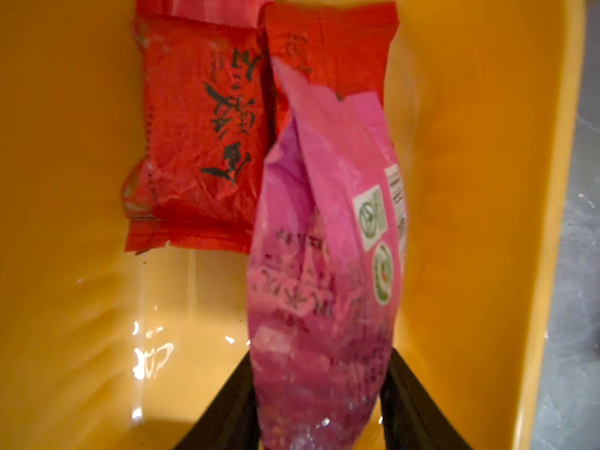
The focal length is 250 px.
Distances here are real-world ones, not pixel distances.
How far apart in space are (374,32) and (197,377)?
0.571 feet

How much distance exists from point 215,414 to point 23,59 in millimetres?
109

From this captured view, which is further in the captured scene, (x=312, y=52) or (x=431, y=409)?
(x=312, y=52)

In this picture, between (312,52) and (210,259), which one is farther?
(210,259)

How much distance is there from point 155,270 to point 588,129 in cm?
24.4

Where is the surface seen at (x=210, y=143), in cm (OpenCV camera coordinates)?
(-3.2, -2.8, 9.3)

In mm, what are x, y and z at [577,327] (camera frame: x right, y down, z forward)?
(166, 57, 139)

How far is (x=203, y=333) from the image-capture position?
13.5cm

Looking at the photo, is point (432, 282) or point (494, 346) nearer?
point (494, 346)

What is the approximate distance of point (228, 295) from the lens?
5.23 inches

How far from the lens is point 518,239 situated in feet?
0.24

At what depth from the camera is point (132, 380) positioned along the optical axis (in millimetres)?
136

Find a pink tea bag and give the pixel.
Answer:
(321, 249)

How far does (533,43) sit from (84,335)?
0.19 metres

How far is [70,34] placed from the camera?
88mm

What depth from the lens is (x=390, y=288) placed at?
65 mm

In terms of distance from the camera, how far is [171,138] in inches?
3.60

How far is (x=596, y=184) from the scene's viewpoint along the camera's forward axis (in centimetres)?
13.1
